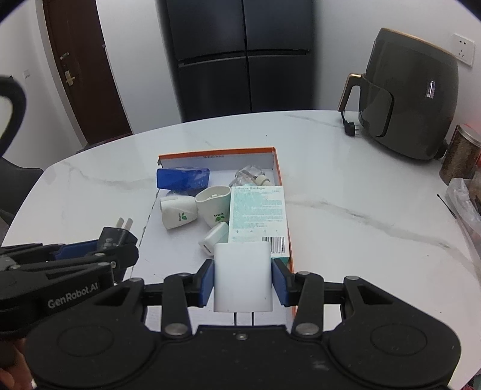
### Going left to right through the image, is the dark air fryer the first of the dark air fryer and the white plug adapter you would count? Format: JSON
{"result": "no"}

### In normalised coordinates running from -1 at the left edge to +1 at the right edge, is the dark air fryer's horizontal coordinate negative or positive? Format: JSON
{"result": "positive"}

